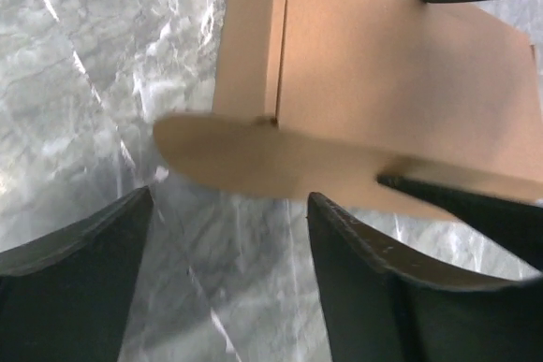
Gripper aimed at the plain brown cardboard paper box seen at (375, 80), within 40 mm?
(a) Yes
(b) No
b
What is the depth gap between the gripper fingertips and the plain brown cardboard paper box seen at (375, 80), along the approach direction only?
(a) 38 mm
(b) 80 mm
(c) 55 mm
a
